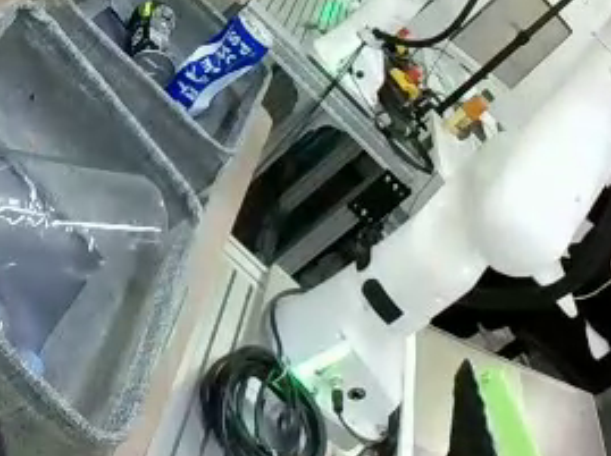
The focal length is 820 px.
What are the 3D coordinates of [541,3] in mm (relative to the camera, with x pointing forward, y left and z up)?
(2740, -843, 771)

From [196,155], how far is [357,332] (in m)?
0.34

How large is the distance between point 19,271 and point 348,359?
0.50m

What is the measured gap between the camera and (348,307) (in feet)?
3.12

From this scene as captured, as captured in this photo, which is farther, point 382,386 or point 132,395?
point 382,386

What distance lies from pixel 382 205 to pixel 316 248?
21.7cm

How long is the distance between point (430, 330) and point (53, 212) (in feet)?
2.54

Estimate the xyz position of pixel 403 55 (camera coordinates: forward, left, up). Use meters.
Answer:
(2.469, -0.305, 0.522)

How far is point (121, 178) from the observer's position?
0.64 m

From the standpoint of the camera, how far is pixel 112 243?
0.63m

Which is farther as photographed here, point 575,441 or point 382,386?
point 575,441

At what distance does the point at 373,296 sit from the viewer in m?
0.94

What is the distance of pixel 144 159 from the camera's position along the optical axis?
623mm

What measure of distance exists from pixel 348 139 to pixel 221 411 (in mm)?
1285

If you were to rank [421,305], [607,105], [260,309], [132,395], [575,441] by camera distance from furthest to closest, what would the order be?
[575,441], [260,309], [421,305], [607,105], [132,395]

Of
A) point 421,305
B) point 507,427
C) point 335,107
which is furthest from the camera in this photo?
point 335,107

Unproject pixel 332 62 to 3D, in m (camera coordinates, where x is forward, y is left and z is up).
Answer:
(1.943, -0.070, 0.394)

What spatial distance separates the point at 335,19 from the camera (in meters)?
2.33

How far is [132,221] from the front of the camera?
0.64 m

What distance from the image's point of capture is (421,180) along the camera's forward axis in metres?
1.97

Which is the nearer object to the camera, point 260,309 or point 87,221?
point 87,221

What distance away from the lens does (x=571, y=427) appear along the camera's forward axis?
1.21m

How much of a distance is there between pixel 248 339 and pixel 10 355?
2.043ft
